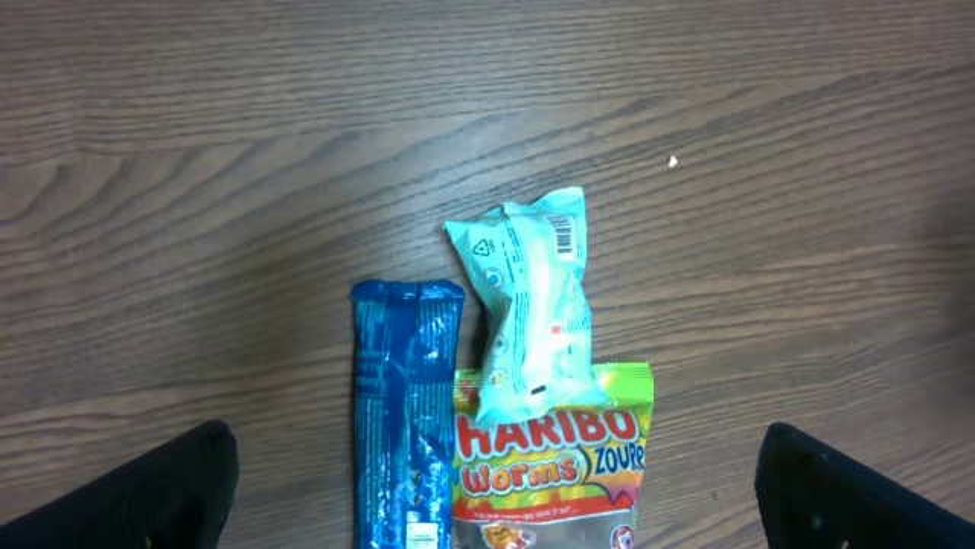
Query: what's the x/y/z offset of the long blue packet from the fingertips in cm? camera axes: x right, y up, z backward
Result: [-4.4, 1.4, -17.5]
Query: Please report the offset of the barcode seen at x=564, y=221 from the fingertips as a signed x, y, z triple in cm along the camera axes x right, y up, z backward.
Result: [4.2, 6.4, -18.1]
